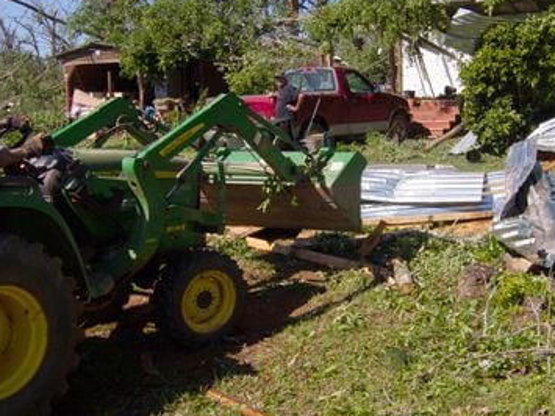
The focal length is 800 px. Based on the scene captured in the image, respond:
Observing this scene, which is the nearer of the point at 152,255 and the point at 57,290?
the point at 57,290

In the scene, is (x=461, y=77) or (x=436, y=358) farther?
(x=461, y=77)

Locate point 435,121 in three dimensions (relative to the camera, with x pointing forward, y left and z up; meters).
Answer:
(17.59, -3.52, 1.93)

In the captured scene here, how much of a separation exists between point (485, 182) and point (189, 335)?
170 inches

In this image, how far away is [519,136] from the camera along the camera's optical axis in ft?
46.1

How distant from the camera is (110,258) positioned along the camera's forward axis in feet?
16.9

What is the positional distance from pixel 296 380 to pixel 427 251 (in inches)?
107

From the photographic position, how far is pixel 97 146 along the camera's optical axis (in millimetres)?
6697

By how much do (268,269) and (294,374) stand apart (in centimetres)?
244

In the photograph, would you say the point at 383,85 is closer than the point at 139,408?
No

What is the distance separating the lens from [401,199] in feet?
28.6

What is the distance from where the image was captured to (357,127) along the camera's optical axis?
16.1m

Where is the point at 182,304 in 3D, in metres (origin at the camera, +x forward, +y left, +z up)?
(5.46, 0.63, -0.65)

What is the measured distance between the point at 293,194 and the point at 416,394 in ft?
8.34

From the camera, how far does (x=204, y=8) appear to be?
880 inches

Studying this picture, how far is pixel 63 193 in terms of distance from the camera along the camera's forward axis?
4935mm

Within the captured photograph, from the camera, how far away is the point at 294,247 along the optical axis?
25.1 ft

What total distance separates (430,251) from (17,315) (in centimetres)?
406

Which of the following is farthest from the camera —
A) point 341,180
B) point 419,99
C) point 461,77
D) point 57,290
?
point 419,99

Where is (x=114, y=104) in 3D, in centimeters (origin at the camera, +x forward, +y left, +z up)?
(622, 123, 79)

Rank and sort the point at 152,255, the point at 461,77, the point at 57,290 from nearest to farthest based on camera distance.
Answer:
the point at 57,290, the point at 152,255, the point at 461,77

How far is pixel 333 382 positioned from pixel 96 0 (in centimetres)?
2283

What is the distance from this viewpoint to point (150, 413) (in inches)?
179
